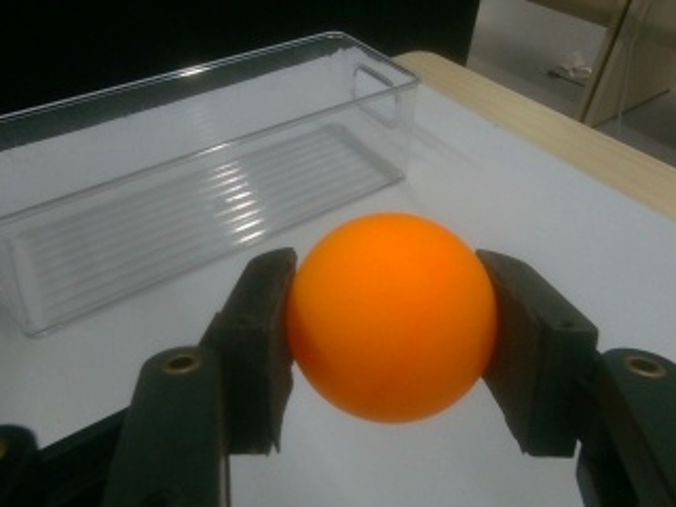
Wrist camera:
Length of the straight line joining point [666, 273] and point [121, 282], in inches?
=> 12.6 inches
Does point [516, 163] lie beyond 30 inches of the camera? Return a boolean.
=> False
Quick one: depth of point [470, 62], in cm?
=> 205.6 centimeters
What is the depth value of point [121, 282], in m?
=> 0.262 meters
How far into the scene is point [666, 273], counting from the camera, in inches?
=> 10.6 inches
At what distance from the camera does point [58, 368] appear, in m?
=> 0.226 meters
